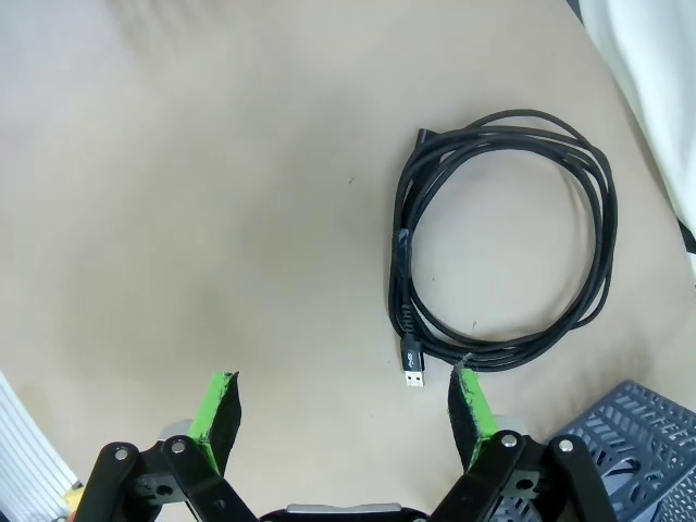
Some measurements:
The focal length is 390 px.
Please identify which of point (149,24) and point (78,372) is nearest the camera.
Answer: point (149,24)
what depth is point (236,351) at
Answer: 263 mm
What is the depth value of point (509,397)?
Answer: 271 mm
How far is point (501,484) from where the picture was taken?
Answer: 76 mm
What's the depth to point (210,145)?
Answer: 241 mm
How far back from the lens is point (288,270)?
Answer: 254 mm
